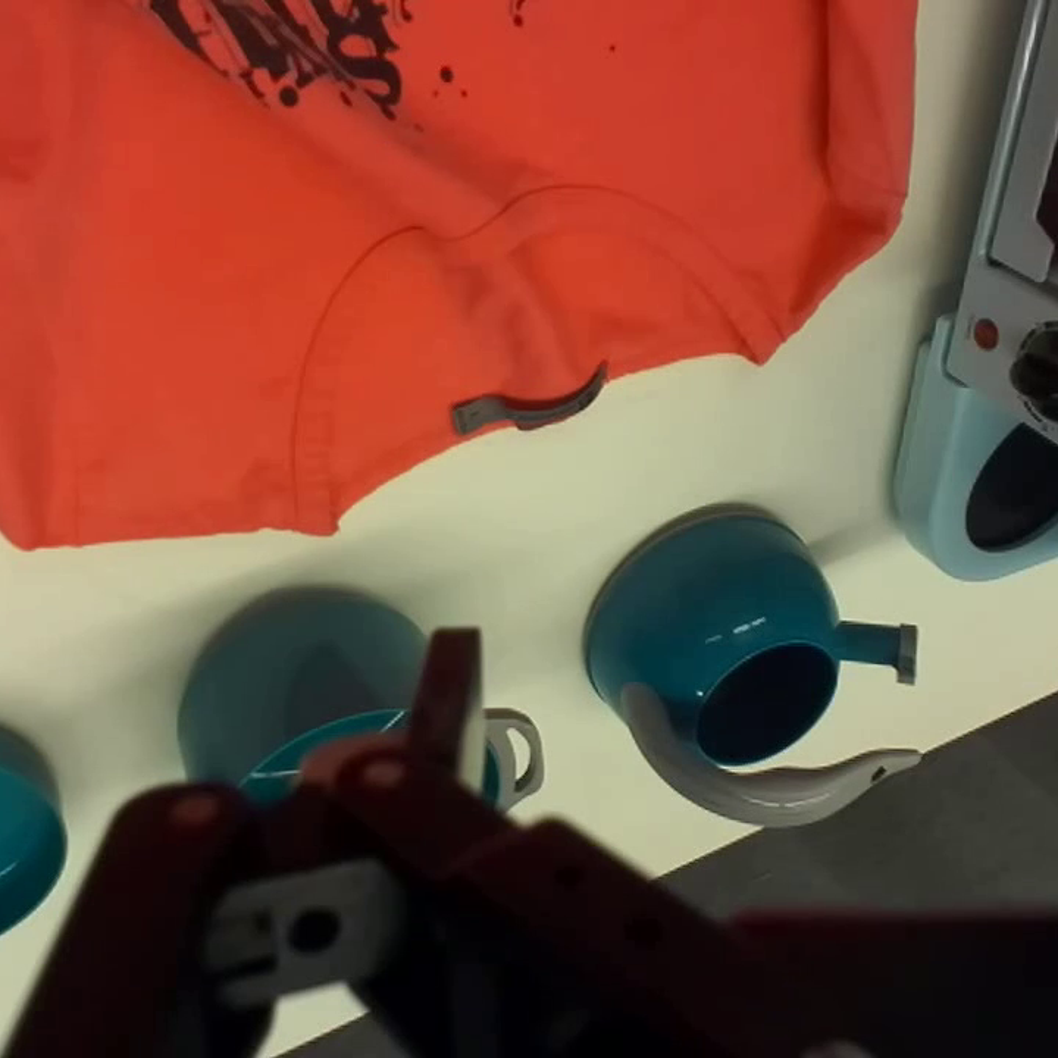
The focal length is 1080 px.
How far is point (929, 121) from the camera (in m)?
0.439
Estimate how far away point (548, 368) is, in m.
0.410
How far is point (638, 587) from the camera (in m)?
0.500
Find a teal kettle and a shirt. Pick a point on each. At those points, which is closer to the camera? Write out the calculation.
Teal kettle: pixel (707, 601), depth ≈ 48.2 cm
Shirt: pixel (172, 296), depth ≈ 34.0 cm
Depths: 34.0 < 48.2
Answer: shirt
